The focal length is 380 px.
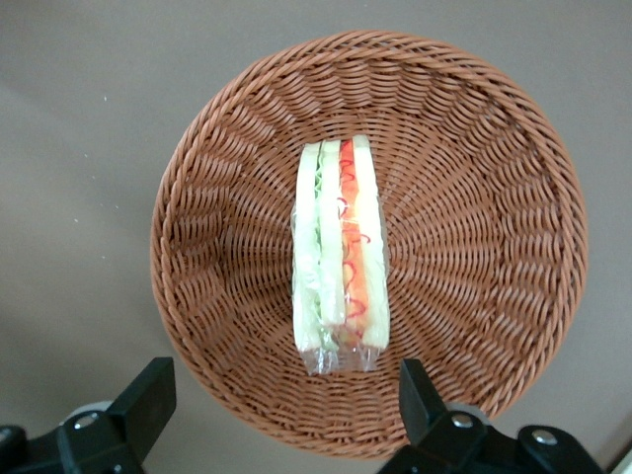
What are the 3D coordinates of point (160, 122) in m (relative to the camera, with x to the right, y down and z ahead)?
(-0.122, -0.092, 0.295)

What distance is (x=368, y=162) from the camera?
0.24m

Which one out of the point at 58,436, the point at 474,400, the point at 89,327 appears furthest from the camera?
the point at 89,327

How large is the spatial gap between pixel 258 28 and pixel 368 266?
202mm

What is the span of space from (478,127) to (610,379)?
0.24 m

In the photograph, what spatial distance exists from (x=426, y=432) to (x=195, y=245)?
0.21 meters

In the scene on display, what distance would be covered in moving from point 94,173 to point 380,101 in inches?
8.98

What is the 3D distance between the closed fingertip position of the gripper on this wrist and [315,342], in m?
0.04

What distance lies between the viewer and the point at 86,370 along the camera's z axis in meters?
0.32

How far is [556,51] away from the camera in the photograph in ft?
0.94

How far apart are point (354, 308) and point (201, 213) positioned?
138 millimetres

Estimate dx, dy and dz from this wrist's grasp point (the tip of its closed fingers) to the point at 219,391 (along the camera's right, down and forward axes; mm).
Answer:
(-58, 53, 105)

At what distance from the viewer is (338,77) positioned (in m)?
0.25

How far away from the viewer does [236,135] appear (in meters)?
0.26

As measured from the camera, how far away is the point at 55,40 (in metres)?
0.29

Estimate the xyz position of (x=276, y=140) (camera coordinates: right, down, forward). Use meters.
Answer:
(-0.032, -0.075, 0.283)

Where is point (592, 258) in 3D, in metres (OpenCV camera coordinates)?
(0.221, 0.013, 0.307)

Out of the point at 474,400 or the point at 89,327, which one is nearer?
the point at 474,400

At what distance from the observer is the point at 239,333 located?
29.9cm

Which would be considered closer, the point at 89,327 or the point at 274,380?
the point at 274,380

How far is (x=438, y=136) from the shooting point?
28.8cm

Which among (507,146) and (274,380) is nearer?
(507,146)

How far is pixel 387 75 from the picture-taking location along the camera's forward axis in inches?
10.00

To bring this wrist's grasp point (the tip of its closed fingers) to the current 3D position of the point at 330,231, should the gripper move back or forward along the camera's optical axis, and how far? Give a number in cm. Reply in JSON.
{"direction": "forward", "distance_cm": 5.4}

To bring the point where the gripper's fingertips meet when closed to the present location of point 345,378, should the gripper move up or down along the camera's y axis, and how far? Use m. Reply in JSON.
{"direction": "down", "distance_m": 0.059}

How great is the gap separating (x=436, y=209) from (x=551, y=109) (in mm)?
117

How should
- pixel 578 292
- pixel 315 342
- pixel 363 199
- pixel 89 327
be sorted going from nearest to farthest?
pixel 315 342 < pixel 363 199 < pixel 578 292 < pixel 89 327
